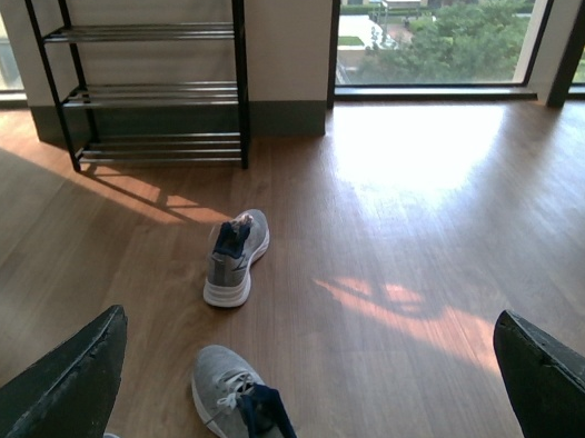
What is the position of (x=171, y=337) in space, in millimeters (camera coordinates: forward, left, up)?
(744, 206, -202)

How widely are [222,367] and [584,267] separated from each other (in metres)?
0.776

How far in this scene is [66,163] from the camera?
127.9cm

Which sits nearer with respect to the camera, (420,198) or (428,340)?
(428,340)

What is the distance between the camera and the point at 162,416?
24.76 inches

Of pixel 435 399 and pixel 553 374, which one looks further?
pixel 435 399

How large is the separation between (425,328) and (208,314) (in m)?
0.382

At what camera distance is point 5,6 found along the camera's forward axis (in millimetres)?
1205

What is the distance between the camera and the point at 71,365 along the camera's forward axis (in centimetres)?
7.5

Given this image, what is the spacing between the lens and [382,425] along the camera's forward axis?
2.067 ft

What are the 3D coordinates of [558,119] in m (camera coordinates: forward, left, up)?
(1.628, -0.961, 0.360)

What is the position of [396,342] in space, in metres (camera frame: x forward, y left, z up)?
(0.748, -0.174, -0.208)

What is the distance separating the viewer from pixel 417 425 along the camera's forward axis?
631 mm

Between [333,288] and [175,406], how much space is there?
356 mm

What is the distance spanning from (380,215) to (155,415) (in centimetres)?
67.1

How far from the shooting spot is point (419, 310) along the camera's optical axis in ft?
2.646

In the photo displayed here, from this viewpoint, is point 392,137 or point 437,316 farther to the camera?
point 392,137

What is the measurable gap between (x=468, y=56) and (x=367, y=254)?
1268 mm

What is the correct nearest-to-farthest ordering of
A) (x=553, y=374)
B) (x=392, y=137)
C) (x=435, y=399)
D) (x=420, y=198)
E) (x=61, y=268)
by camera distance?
1. (x=553, y=374)
2. (x=435, y=399)
3. (x=61, y=268)
4. (x=420, y=198)
5. (x=392, y=137)

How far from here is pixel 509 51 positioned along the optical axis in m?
1.805

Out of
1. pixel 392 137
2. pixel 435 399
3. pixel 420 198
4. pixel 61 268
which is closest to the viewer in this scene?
pixel 435 399

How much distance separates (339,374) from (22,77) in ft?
4.260

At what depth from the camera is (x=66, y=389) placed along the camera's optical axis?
0.073m
